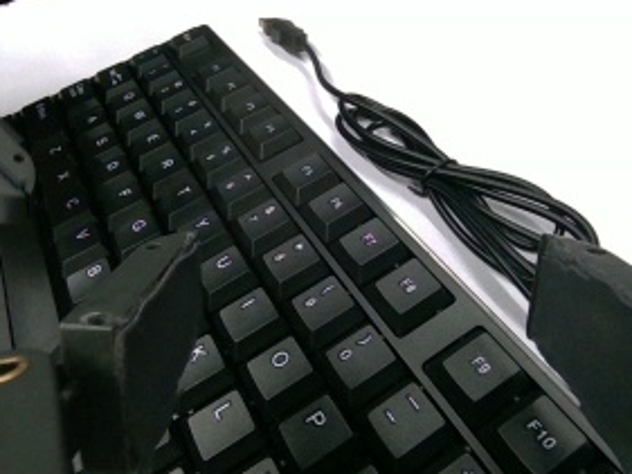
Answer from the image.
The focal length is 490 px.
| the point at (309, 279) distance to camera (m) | 0.145 |
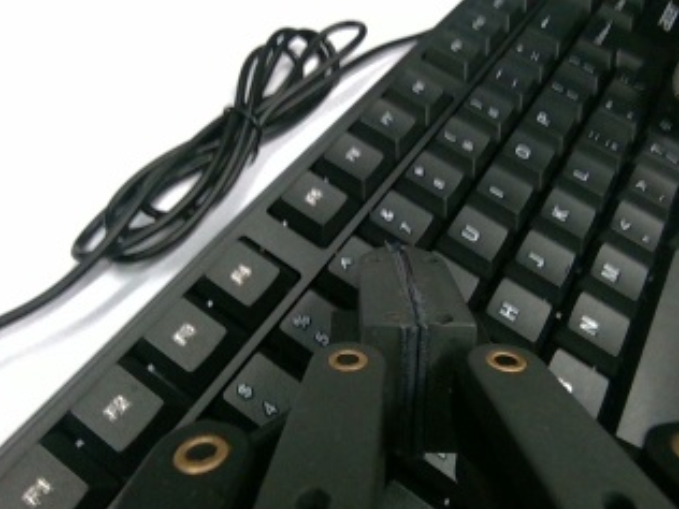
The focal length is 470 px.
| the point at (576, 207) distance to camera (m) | 0.135 |
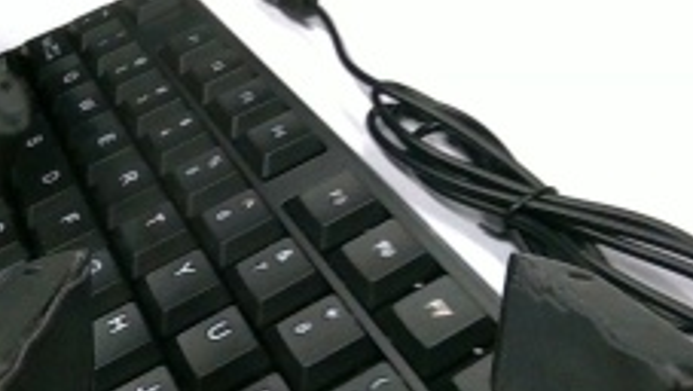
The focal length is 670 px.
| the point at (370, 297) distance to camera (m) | 0.143 |
